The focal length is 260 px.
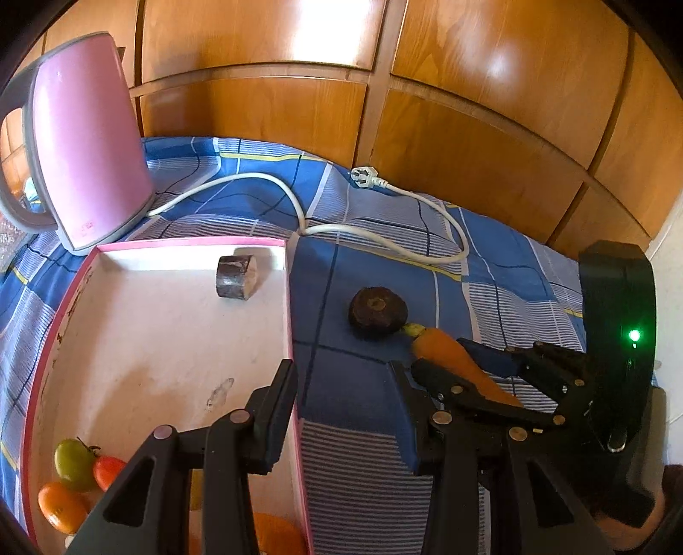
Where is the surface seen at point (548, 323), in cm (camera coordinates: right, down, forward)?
(24.0, 2.9, 23.0)

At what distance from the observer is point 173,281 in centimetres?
18.3

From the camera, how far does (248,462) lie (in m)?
0.06

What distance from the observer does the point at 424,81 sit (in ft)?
0.77

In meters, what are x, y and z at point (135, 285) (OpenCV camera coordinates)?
(-0.172, -0.010, 0.173)

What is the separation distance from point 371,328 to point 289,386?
9.4 centimetres

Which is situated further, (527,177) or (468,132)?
(527,177)

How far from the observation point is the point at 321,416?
0.485ft

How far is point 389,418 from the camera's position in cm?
15.4

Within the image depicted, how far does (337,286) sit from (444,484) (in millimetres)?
172

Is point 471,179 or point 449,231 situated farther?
point 471,179

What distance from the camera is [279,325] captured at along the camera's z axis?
17.8 centimetres

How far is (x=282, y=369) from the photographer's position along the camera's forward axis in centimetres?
10.6

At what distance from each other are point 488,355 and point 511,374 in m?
0.02

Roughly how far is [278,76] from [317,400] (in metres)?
0.37

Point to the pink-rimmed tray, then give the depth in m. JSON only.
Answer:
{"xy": [242, 333], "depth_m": 0.169}

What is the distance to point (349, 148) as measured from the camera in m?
0.32

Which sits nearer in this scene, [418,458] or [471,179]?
[418,458]
